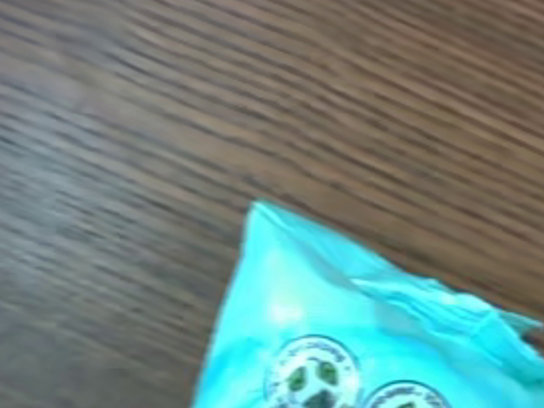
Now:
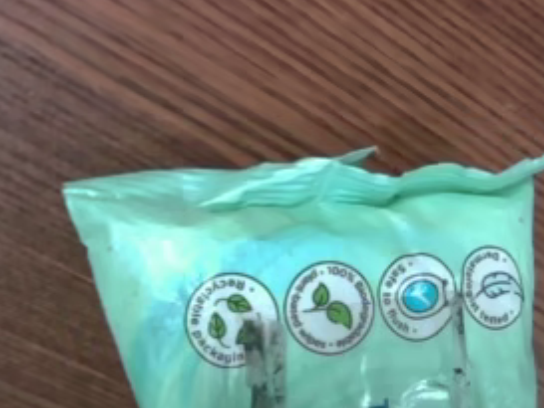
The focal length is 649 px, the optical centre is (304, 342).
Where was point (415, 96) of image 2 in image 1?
out of view
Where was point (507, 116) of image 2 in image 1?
out of view
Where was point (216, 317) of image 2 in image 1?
moved
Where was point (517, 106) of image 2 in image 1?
out of view
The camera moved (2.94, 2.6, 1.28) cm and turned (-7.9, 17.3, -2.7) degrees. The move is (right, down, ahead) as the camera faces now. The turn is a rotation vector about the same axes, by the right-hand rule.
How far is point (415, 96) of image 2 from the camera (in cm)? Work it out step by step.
In image 1: out of view, so can't triangulate
Estimated depth ≈ 13.1 cm
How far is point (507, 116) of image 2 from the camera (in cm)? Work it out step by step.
In image 1: out of view, so can't triangulate
Estimated depth ≈ 13.8 cm
